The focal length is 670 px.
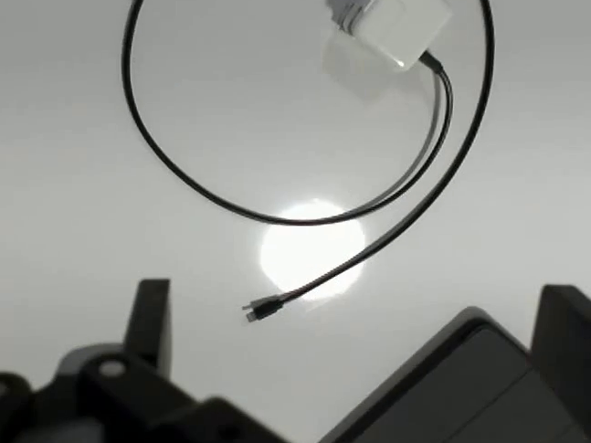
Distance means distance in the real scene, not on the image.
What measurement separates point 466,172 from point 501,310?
0.124 m

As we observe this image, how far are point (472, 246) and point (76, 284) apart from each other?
0.276 metres

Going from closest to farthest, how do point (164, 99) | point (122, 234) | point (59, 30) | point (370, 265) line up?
1. point (59, 30)
2. point (164, 99)
3. point (122, 234)
4. point (370, 265)

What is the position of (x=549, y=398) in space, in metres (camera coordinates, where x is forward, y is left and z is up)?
(0.563, -0.205, -0.144)

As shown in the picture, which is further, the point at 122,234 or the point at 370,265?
the point at 370,265

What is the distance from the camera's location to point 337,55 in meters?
0.404

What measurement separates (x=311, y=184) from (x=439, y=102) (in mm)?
95

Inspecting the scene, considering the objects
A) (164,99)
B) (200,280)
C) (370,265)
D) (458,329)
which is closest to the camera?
(164,99)

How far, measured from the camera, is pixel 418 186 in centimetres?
45.8

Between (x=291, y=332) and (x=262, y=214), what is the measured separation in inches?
3.89

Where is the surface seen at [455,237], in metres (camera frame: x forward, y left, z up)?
(0.483, -0.111, -0.011)

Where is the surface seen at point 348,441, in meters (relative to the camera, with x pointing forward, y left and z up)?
(0.532, -0.041, -0.174)

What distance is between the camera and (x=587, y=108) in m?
0.465

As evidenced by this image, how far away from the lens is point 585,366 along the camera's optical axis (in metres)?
0.144

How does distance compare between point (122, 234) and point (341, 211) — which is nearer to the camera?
point (122, 234)

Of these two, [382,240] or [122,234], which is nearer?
[122,234]

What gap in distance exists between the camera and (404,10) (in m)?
0.373

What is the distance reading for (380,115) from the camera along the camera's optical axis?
428 millimetres

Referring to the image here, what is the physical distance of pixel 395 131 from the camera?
17.13 inches

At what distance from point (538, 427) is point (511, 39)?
0.326m

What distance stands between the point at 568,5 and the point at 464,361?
0.258m

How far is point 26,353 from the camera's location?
43.4cm

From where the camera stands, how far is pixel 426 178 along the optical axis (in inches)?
17.97
